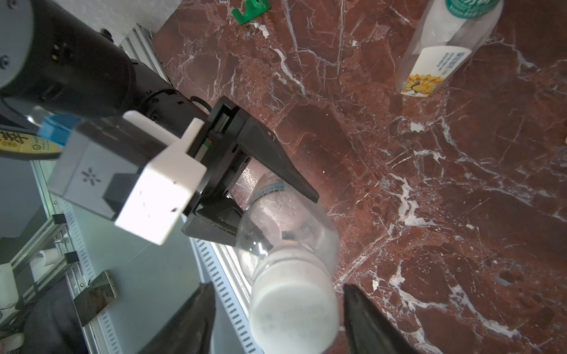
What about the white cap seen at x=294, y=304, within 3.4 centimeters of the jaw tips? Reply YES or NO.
YES.
